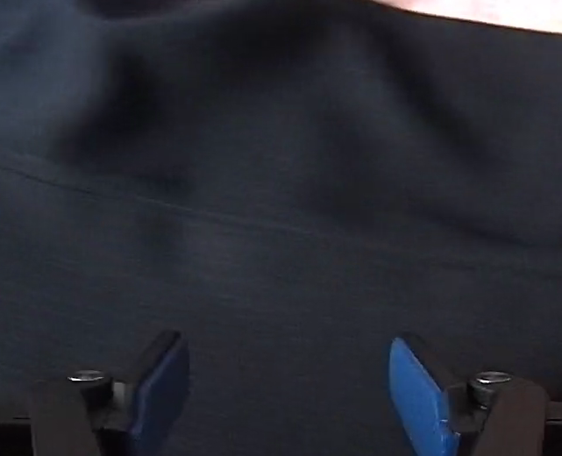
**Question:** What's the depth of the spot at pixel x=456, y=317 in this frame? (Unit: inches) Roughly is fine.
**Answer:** 8 inches

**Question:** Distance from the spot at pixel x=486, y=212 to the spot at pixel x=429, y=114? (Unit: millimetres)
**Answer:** 46 millimetres

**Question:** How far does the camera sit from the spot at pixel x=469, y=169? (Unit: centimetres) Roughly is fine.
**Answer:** 23 centimetres

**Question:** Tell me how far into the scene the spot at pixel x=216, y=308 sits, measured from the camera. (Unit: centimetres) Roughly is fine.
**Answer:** 21 centimetres

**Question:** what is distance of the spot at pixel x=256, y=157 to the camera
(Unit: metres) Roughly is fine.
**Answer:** 0.24 metres

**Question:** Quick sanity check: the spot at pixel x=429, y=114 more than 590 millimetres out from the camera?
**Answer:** nope

